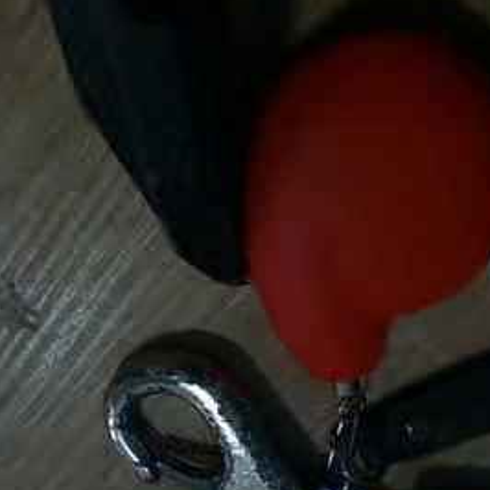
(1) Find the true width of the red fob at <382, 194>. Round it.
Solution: About 4 cm.
